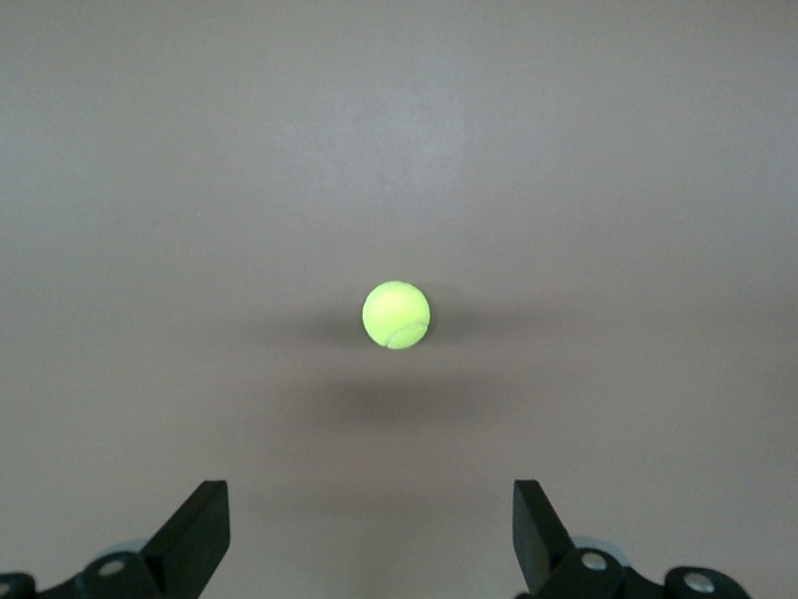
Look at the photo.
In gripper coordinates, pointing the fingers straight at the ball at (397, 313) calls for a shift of 4 millimetres to the right and 28 millimetres up.
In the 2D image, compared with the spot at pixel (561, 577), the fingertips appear higher.
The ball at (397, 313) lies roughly 299 millimetres from the fingertips.
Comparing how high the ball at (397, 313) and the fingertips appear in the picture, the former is higher.
